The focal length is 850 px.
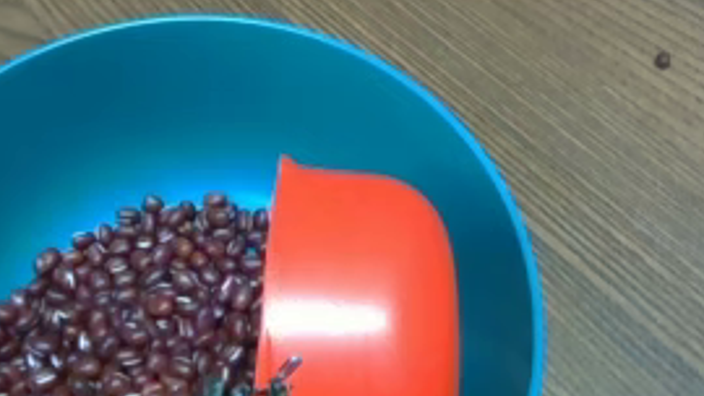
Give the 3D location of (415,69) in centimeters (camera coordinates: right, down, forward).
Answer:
(2.7, -5.7, 37.0)

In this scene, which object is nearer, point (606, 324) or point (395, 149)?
point (395, 149)

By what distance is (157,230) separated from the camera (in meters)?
0.266

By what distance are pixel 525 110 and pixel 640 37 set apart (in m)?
0.072

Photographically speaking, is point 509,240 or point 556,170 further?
point 556,170

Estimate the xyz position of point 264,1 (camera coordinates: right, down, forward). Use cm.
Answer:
(-4.1, -9.2, 38.8)

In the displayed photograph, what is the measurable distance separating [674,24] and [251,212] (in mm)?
231

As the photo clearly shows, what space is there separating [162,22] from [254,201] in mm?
68

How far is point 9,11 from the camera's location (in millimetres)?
376

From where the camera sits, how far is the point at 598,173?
0.346m

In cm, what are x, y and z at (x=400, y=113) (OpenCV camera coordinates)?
(1.3, -2.3, 23.2)

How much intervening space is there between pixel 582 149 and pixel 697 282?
0.218 ft

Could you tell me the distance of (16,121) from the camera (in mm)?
234

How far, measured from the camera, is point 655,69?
1.240 feet

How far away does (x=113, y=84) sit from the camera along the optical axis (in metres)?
0.244

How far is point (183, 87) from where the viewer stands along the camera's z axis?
0.823 ft

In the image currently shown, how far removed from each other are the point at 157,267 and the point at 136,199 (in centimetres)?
2.9

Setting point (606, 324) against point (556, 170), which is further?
point (556, 170)

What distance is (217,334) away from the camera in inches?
9.37

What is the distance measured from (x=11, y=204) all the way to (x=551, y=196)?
201 mm

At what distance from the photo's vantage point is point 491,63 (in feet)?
1.230

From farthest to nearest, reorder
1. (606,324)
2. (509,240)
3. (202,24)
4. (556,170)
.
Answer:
1. (556,170)
2. (606,324)
3. (202,24)
4. (509,240)

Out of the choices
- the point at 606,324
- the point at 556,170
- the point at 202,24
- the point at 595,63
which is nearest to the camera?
the point at 202,24
